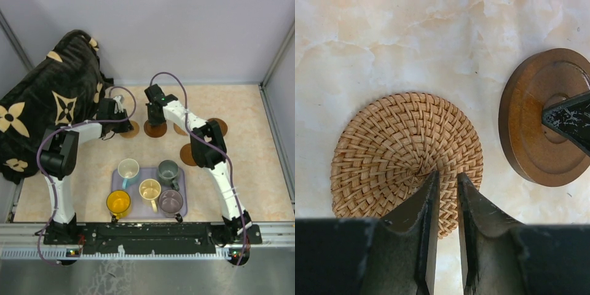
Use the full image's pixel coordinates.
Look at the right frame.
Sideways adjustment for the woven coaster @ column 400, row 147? Roughly 2.8 centimetres to the left for the woven coaster @ column 400, row 147.
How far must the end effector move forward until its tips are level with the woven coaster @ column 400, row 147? 0.9 centimetres or so.
